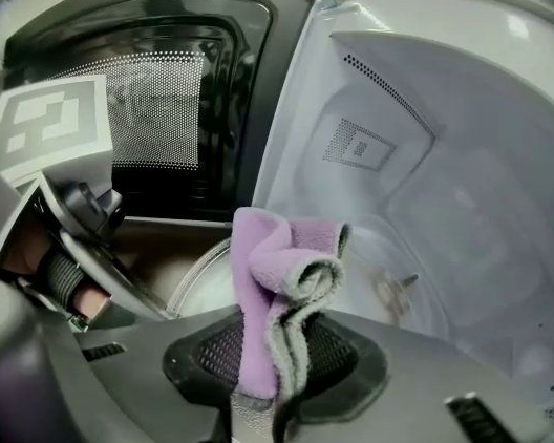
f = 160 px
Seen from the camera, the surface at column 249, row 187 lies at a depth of 17 cm.
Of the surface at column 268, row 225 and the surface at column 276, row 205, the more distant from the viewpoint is the surface at column 276, row 205.
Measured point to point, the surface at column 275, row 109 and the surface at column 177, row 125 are 9 cm apart.
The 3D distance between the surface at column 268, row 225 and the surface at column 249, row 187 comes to 7 cm.
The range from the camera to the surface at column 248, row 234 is 11 cm.
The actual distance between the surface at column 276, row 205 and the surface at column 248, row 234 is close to 8 cm.
